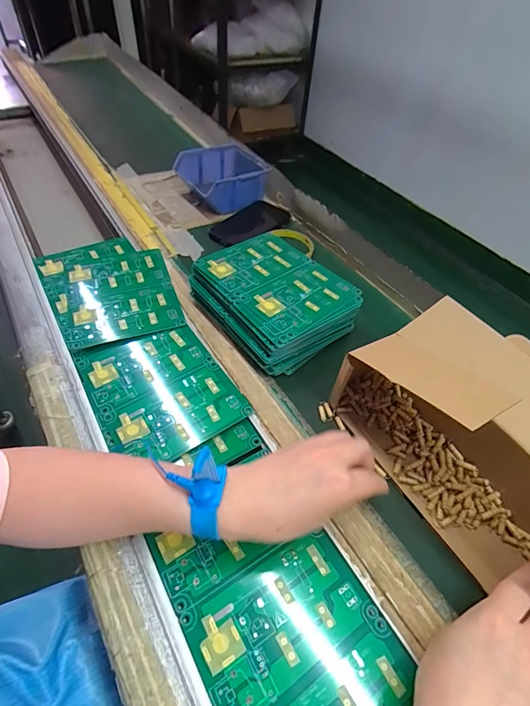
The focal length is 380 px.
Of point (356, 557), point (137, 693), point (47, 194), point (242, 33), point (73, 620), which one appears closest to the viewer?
point (137, 693)

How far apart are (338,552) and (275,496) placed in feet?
0.35

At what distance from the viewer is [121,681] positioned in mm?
257

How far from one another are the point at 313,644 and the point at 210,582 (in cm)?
9.1

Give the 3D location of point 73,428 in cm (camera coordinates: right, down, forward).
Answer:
(-19.2, 7.6, 37.7)

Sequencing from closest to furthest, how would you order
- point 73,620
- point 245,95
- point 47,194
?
point 73,620 → point 47,194 → point 245,95

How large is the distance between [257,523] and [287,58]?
2347 millimetres

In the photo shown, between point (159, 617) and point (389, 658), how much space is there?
0.576 ft

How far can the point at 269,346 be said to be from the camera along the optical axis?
399 mm

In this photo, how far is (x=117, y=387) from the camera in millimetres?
417

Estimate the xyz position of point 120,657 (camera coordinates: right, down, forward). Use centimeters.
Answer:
(-10.2, 21.5, 26.5)

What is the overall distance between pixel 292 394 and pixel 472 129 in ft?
6.41

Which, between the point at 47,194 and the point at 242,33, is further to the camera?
the point at 242,33

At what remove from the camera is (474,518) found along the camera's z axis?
0.34 m

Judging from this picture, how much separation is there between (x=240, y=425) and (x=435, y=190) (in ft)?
6.75

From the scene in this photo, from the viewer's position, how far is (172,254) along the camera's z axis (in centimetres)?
56.9

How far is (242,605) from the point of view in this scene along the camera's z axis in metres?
0.30

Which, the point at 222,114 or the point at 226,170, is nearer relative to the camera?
the point at 226,170

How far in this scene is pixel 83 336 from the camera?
455 millimetres

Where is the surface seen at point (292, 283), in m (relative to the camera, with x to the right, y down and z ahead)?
(0.034, -0.085, 0.458)

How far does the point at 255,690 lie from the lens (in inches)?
10.49

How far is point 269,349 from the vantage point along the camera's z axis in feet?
1.31

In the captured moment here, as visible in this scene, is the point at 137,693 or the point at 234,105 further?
the point at 234,105
